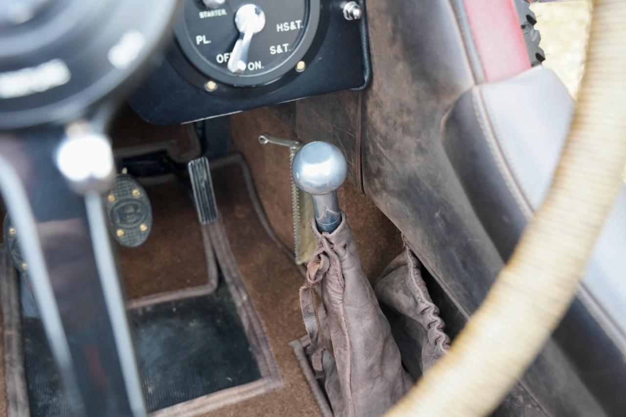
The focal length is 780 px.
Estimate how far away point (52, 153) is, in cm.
48.3
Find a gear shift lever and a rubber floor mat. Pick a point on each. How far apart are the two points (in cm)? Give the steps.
Gear shift lever: pixel (321, 180), depth ≈ 70.0 cm
Rubber floor mat: pixel (161, 351), depth ≈ 100.6 cm
Offset across the image ≈ 29.1 cm
Depth offset = 100.6 - 70.0 = 30.6 cm
Total distance = sqrt(offset across the image^2 + depth offset^2) = sqrt(29.1^2 + 30.6^2) = 42.2 cm
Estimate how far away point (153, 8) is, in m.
0.471
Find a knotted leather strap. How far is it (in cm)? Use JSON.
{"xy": [310, 300], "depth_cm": 81.2}
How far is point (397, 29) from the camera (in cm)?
65.3
